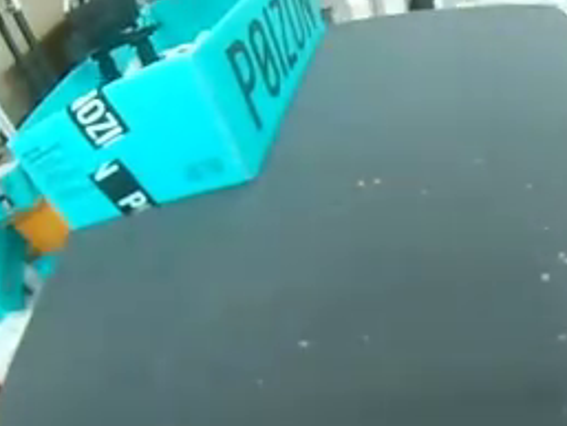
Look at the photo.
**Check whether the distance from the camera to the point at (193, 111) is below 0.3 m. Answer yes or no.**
No

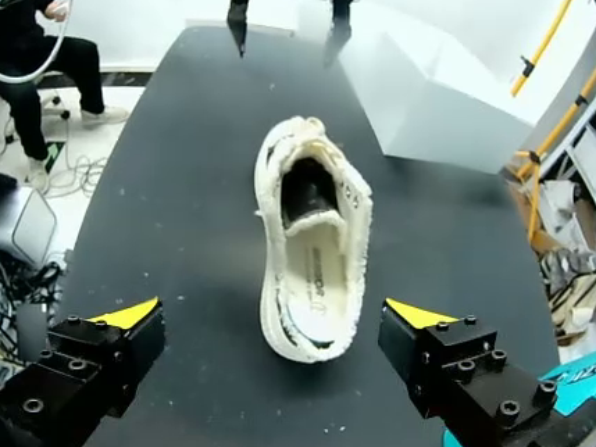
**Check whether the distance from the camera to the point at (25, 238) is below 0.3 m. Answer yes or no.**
No

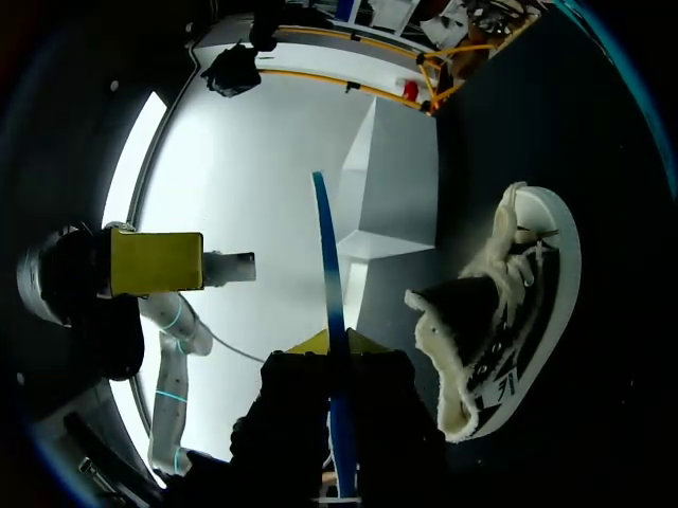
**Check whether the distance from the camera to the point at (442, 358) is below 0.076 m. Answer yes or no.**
No

